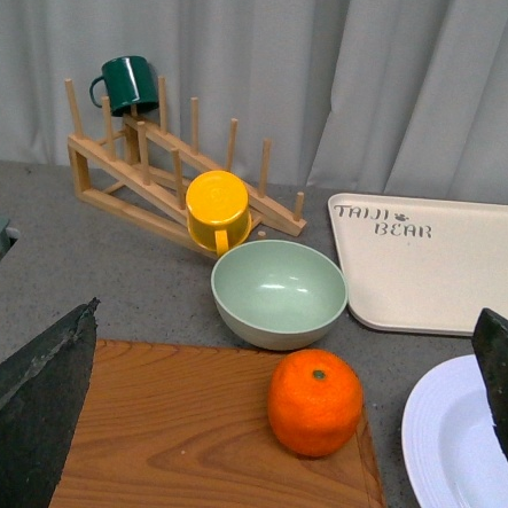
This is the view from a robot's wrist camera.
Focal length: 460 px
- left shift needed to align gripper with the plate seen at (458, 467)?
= No.
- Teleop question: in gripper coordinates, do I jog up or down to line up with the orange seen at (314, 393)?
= down
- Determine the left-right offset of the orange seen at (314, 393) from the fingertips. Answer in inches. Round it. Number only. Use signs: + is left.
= -2
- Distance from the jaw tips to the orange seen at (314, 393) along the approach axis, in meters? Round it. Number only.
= 0.15
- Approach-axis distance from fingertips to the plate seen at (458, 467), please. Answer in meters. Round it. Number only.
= 0.14
